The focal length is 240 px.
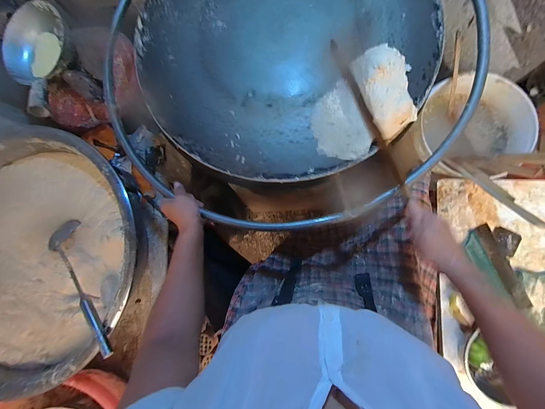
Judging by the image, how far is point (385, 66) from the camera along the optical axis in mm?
421

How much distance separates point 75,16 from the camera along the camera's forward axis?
996mm

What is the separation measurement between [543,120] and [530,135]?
1.015 meters

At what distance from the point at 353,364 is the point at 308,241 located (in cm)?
49.0

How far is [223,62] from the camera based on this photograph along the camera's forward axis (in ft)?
1.688

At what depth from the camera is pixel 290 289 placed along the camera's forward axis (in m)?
0.497

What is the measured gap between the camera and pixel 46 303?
0.587 m

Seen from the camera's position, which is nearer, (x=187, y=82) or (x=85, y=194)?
(x=187, y=82)

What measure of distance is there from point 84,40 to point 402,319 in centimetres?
107.6

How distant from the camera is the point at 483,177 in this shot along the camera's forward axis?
586mm

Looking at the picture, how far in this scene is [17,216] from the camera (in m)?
0.666

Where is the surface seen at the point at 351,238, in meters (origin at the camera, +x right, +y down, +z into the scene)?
(0.212, 0.091, 0.647)

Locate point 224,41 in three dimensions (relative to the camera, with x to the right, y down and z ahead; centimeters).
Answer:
(-10.4, -35.1, 51.9)

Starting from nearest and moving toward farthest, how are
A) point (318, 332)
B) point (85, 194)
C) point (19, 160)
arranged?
point (318, 332) → point (85, 194) → point (19, 160)

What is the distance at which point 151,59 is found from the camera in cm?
52.8

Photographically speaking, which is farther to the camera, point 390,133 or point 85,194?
point 85,194

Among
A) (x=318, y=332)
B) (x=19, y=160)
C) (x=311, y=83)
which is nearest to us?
(x=318, y=332)

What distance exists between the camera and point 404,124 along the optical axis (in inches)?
17.37

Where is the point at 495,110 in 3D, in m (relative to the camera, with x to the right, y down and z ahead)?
(0.644, -0.272, 0.696)

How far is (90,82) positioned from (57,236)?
16.76 inches

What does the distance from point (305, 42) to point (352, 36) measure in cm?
9.6

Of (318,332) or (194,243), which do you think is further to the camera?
(194,243)

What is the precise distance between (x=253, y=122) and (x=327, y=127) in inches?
5.90
